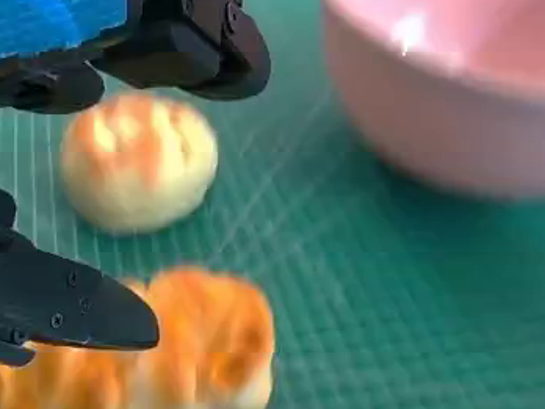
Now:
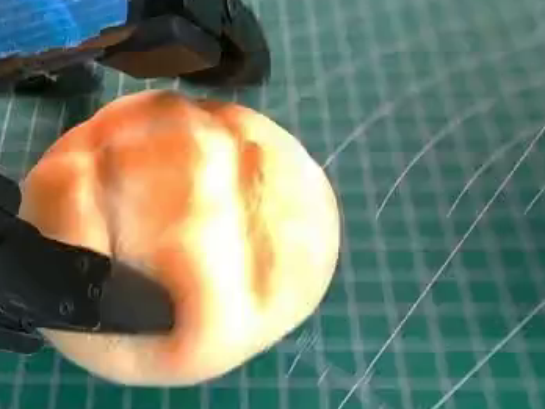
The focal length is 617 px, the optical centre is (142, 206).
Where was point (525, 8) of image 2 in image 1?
[297, 72]
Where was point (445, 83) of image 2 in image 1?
[264, 104]
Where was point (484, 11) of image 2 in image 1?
[278, 74]
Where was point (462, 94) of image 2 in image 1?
[273, 108]
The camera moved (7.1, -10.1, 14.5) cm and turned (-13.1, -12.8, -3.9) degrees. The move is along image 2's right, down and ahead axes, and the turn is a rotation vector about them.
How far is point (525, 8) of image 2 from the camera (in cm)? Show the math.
Same point in image 1: (297, 72)
Lens distortion: too large to triangulate
Estimated depth: about 21.0 cm
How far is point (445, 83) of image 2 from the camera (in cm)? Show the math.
Same point in image 1: (264, 104)
Lens distortion: small
Corrected for the turn = (264, 104) rotated by (13.1, 12.8, 3.9) degrees = (445, -49)
Disparity in y = -49 - 83 = -132 px
Pixels from centre = -49 - 206 = -255 px
Depth = (focal length * move down - pixels from centre * move ahead) / disparity = (617 * (-10.1) - (-255) * 14.5) / (-132) = (-6231.7 - (-3697.5)) / (-132) = -2534.2 / (-132) = 19.2 cm
